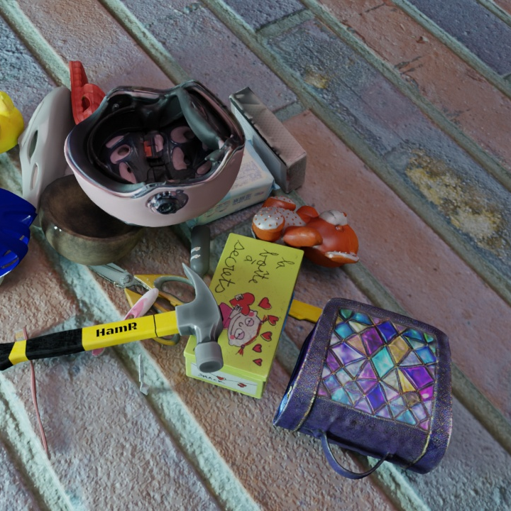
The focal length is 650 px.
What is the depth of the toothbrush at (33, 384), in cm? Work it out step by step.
Edge pixels: (20, 331), (47, 457)
Physical size across the line of sight ≈ 17.6 cm
Size in pixels = √((47 − 20)² + (457 − 331)²) = 129 px
Distance from the camera = focal length × physical size ÷ size in pixels = 650 × 17.6 ÷ 129 = 88.7 cm
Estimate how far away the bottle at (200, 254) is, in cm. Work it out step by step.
Edge pixels: (203, 224), (201, 278)
Physical size across the line of sight ≈ 8.4 cm
Size in pixels = √((203 − 201)² + (278 − 224)²) = 54 px
Distance from the camera = focal length × physical size ÷ size in pixels = 650 × 8.4 ÷ 54 = 101.1 cm
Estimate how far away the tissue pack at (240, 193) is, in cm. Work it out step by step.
Edge pixels: (251, 142), (188, 226)
Physical size across the line of sight ≈ 17.5 cm
Size in pixels = √((251 − 188)² + (226 − 142)²) = 105 px
Distance from the camera = focal length × physical size ÷ size in pixels = 650 × 17.5 ÷ 105 = 108.3 cm
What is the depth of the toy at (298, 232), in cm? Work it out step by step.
Edge pixels: (252, 219), (358, 246)
Physical size across the line of sight ≈ 17.3 cm
Size in pixels = √((358 − 252)² + (246 − 219)²) = 109 px
Distance from the camera = focal length × physical size ÷ size in pixels = 650 × 17.3 ÷ 109 = 103.2 cm
